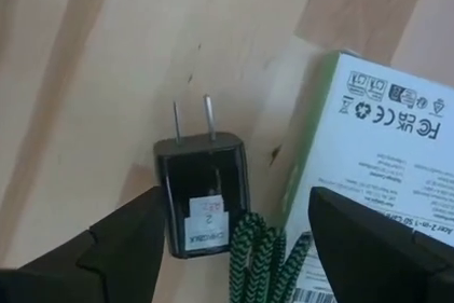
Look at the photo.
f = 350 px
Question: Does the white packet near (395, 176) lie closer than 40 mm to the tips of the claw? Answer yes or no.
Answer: no

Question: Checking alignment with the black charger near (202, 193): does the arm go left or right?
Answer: left

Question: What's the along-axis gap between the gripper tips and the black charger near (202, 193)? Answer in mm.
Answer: about 10 mm

